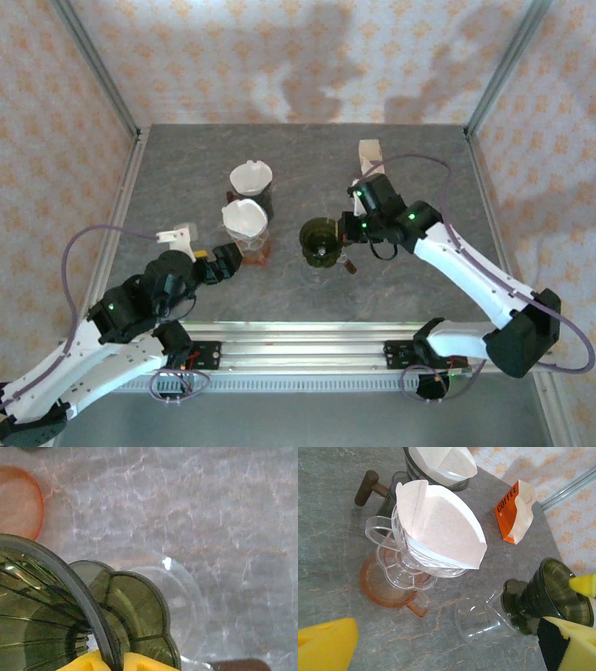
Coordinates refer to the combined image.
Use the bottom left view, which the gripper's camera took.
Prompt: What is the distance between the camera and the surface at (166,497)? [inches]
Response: About 10.9 inches.

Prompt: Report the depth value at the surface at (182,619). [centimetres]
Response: About 27.2 centimetres.

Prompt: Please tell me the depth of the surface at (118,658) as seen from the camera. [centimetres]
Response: About 8.4 centimetres.

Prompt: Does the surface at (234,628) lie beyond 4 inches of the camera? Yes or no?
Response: Yes.

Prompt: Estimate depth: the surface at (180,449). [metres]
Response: About 0.274 metres.

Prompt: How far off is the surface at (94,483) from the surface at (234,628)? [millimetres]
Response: About 190 millimetres.

